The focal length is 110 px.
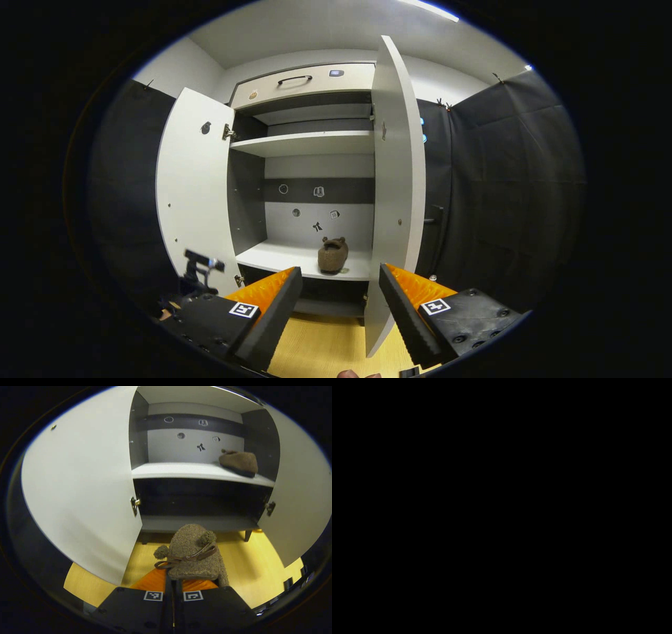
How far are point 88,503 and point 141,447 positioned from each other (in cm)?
35.8

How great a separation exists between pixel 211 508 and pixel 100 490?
0.419 metres

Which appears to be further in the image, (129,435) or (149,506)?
(149,506)

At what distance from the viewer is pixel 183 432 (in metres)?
0.382

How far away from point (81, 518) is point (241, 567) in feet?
1.631

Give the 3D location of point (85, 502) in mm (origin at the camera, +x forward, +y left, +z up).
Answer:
(129, 118, 13)

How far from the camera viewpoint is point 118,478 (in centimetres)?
21.7

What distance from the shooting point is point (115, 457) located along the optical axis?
0.188 metres

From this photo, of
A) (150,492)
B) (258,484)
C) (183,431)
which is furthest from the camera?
(150,492)

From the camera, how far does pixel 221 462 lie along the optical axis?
1.122 ft

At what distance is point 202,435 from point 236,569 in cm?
66.7

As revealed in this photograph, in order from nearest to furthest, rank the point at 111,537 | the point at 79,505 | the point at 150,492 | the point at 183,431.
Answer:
1. the point at 79,505
2. the point at 111,537
3. the point at 183,431
4. the point at 150,492

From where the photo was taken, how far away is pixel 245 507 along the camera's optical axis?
1.374 ft

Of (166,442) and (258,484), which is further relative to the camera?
(166,442)

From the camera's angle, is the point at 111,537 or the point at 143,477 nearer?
the point at 111,537

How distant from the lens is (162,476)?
274mm

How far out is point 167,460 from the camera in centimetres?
48.2

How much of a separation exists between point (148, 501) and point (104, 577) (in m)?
0.417

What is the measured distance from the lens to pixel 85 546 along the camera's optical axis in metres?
0.124

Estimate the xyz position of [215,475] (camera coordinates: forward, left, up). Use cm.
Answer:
(25.6, -12.9, 10.5)

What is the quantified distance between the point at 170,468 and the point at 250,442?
42.5cm

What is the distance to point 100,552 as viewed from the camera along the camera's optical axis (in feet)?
0.518

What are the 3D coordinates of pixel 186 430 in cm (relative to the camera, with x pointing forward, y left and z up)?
(37.6, -8.4, 41.7)
